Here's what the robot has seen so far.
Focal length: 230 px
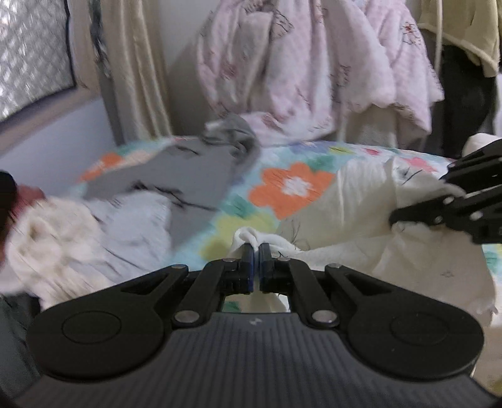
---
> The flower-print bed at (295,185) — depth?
47.1 cm
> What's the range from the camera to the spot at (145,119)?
93.0 cm
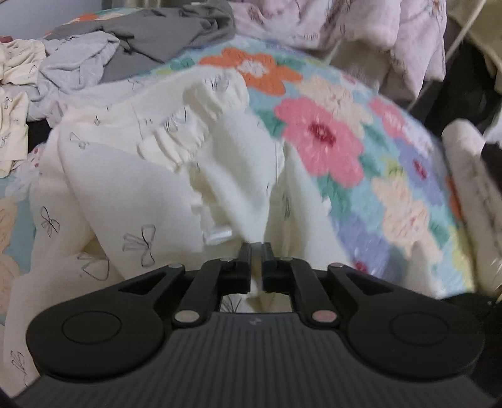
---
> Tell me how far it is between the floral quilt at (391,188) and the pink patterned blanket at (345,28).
43.8 cm
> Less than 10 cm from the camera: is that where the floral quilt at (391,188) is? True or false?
false
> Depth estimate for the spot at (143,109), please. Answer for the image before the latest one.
90.6 cm
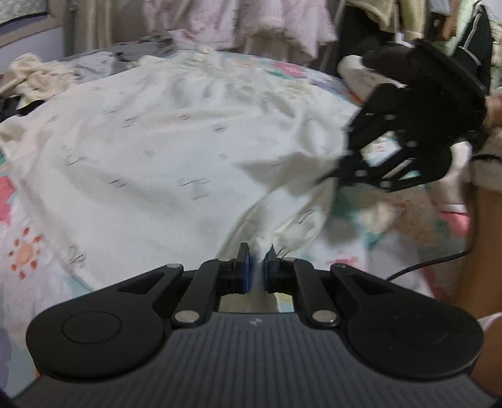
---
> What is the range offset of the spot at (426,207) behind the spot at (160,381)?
27.4 cm
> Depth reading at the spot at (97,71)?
39.1 cm
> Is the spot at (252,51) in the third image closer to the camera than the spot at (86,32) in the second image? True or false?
false
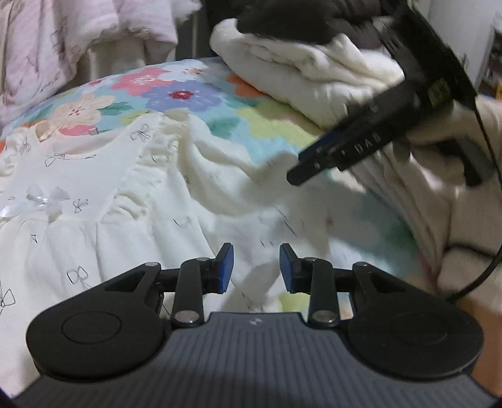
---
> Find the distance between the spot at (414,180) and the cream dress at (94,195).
37.1 cm
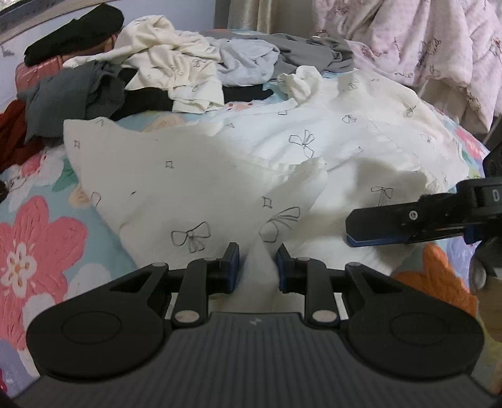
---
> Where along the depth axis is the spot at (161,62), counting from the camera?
30.6 cm
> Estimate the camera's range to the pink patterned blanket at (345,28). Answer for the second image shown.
45.9 cm
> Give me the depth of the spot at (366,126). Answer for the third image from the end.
22.4 cm
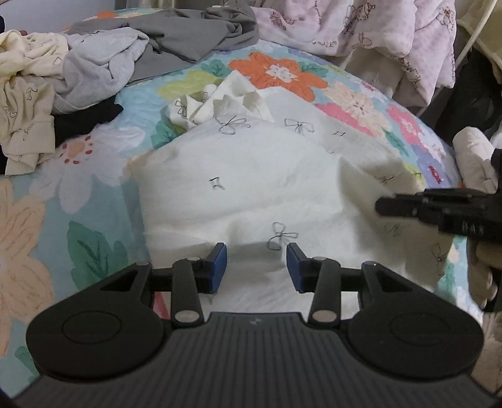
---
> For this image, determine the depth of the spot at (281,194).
19.3 cm
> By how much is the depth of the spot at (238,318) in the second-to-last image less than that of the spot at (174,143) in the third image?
20.6 cm
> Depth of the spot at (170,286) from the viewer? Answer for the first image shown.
7.6 cm
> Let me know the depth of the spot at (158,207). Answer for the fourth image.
22.1 cm
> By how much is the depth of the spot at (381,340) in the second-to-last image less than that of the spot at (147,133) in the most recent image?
19.0 cm
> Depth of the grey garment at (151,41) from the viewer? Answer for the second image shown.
30.9 cm
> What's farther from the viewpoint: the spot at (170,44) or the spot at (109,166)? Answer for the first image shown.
the spot at (170,44)
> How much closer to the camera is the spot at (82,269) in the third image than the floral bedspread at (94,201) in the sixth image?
3.2 cm
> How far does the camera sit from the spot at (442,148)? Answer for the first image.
78.0 cm
